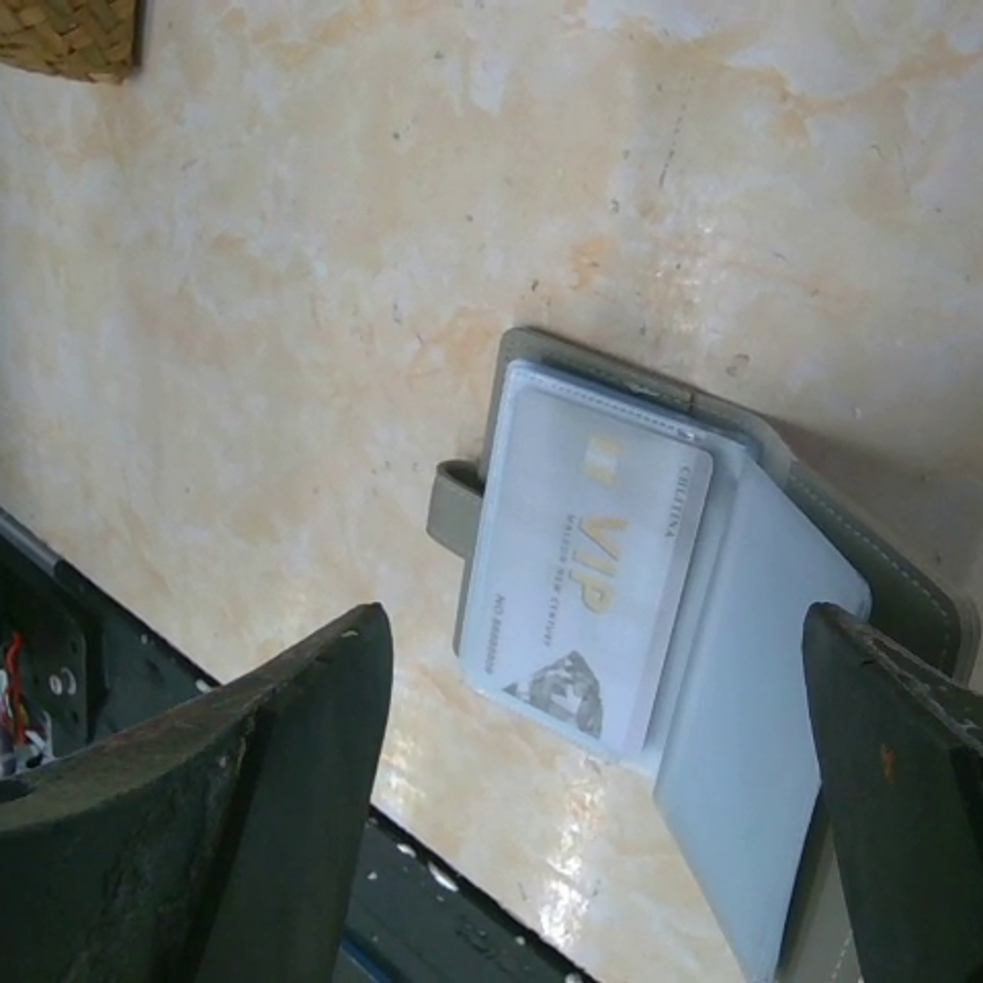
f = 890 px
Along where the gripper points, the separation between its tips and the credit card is 5.9 cm.
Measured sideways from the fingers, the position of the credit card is 0.3 cm left.
